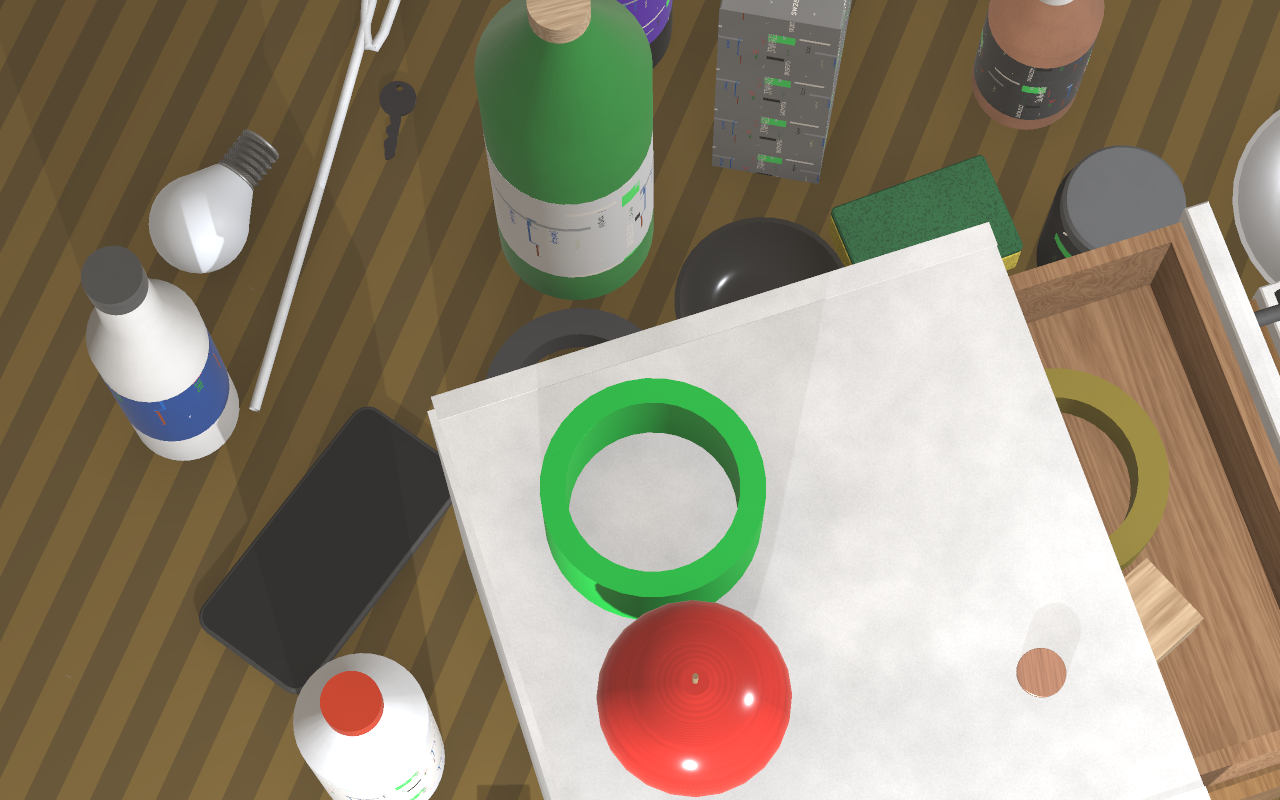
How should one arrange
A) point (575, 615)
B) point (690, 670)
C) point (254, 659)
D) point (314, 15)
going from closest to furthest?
point (690, 670), point (575, 615), point (254, 659), point (314, 15)

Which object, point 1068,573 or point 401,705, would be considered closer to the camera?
point 1068,573

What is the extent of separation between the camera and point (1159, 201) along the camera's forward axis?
1565mm

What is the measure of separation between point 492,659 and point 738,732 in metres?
0.396

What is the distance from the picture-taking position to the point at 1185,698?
138.5cm

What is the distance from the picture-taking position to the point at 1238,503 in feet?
4.624

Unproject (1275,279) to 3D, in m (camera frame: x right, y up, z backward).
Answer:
(0.354, 0.067, -1.631)

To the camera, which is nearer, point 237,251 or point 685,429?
point 685,429

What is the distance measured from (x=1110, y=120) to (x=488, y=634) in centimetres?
46.4

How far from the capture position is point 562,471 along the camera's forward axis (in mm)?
1275

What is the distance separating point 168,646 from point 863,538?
18.24 inches

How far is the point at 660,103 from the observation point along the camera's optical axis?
1689 millimetres

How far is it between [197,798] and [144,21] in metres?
0.456

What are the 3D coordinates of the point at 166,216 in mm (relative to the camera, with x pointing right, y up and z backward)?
(-261, 101, -1617)

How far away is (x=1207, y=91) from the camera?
5.541 ft

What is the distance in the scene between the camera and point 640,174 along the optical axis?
152.3cm

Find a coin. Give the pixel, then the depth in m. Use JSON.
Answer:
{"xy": [1041, 672], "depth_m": 1.295}

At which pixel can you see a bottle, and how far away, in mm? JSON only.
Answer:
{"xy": [368, 731], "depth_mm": 1430}

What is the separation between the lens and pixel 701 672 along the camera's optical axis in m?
1.220
